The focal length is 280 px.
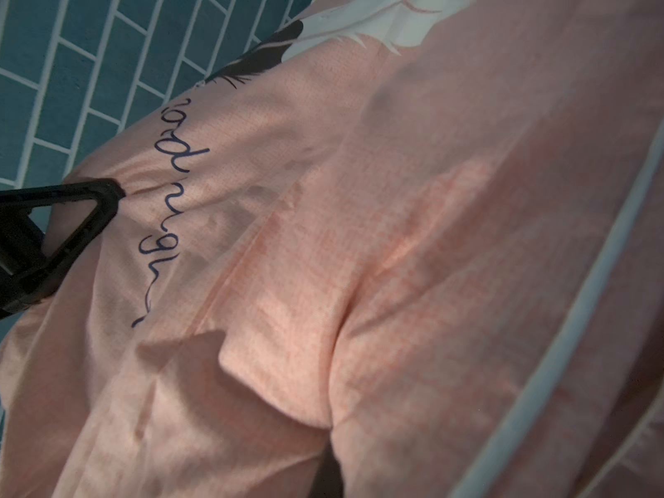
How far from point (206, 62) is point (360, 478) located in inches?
22.33

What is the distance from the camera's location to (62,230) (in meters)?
0.169

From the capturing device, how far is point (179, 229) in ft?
0.557

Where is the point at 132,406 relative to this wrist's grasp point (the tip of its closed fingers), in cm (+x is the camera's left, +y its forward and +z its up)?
(8.3, 1.7, -0.4)

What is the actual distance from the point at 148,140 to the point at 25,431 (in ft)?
0.522

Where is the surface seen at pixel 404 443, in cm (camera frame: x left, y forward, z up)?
(-2.0, 7.3, -4.9)

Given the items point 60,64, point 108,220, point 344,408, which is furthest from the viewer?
point 60,64

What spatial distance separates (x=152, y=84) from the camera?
45.0cm

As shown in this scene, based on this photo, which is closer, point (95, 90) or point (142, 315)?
point (142, 315)

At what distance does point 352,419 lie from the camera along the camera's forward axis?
8.1 centimetres

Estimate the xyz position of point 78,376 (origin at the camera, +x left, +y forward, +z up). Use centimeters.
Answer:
(13.3, 15.6, -6.3)

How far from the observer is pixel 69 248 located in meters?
0.172

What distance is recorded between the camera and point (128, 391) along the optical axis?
0.113m

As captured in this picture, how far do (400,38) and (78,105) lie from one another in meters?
0.457

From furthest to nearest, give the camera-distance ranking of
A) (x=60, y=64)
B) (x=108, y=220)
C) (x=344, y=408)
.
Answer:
1. (x=60, y=64)
2. (x=108, y=220)
3. (x=344, y=408)

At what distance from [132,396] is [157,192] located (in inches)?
4.66

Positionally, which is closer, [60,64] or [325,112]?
[325,112]

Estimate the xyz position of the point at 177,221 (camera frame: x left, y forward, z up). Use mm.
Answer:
(91, 174, 15)

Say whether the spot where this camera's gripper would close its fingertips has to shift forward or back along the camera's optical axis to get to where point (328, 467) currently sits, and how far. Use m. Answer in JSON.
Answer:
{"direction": "back", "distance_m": 0.025}

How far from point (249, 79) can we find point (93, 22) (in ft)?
1.111

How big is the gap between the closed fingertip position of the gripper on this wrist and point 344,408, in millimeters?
10

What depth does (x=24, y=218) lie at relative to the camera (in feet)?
0.527

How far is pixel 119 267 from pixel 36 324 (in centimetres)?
5.3

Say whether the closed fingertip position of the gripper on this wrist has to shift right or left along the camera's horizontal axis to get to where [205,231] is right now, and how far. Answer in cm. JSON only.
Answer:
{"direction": "left", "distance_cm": 7.7}

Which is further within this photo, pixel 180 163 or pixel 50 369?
pixel 180 163

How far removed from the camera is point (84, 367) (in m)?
0.157

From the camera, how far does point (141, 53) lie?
0.428 meters
